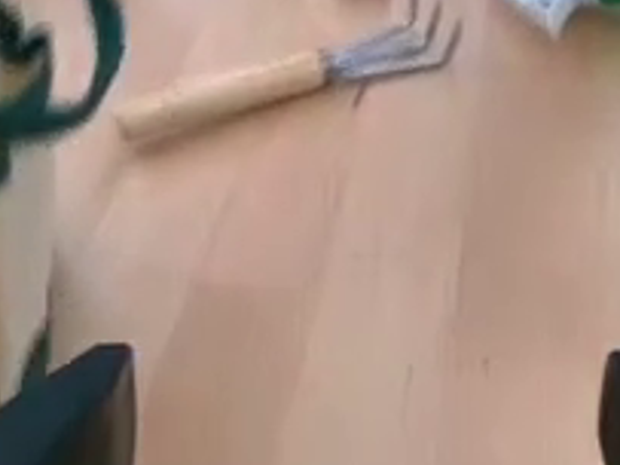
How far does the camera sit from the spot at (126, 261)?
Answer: 37.0 cm.
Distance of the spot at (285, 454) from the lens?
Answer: 29.8 cm.
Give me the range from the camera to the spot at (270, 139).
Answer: 41.7 cm.
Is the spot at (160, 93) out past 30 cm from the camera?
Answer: Yes.
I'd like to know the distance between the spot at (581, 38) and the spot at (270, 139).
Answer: 15.1 cm.
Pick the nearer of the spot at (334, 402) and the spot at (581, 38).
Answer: The spot at (334, 402).
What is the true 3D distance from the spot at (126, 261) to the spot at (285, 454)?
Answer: 11.0 cm.
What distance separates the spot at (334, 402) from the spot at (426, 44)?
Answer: 20.9 cm.
